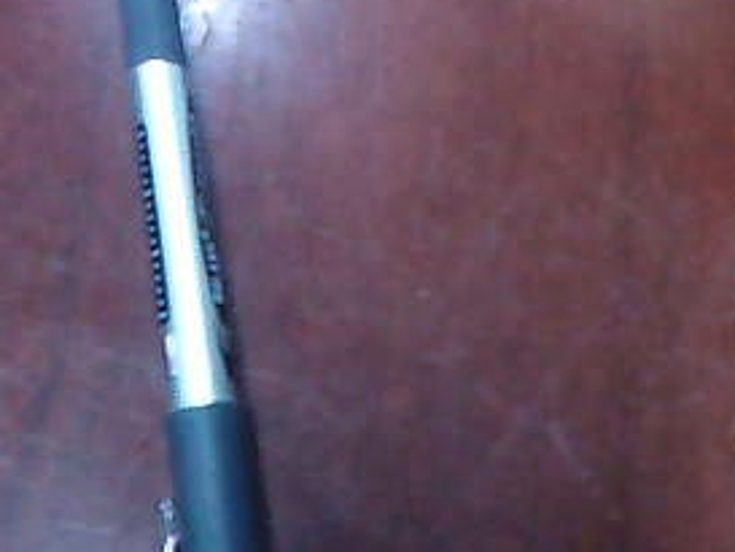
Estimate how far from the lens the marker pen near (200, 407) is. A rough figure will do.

19 cm.

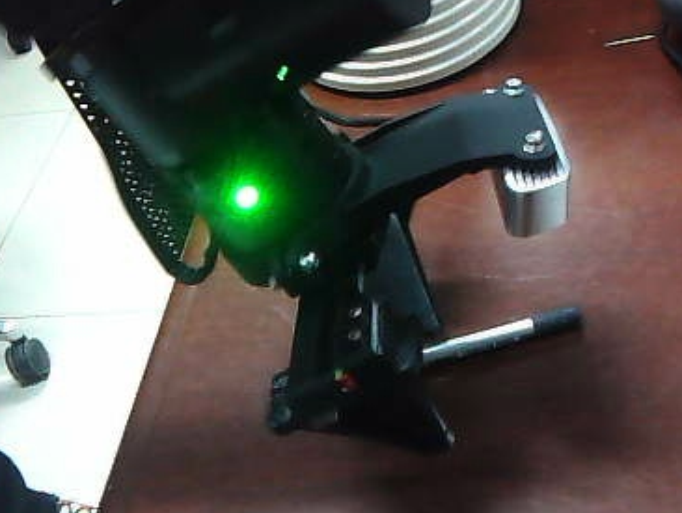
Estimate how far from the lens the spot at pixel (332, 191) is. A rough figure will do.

30 cm.

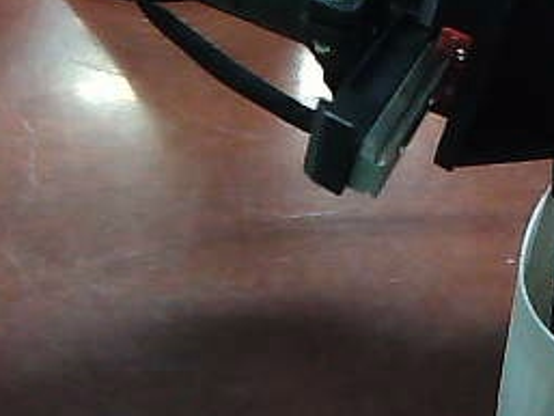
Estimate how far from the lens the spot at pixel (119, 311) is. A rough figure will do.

42 cm.

